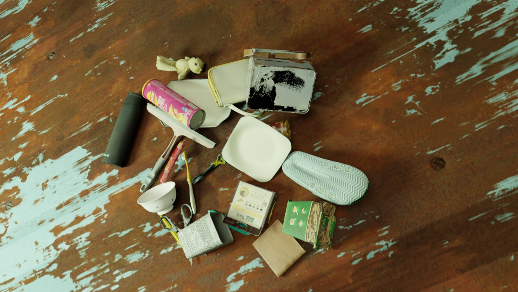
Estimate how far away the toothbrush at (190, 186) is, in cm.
110.2
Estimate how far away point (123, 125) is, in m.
1.18
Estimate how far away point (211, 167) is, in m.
1.09
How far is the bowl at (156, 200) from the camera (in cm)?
109.0
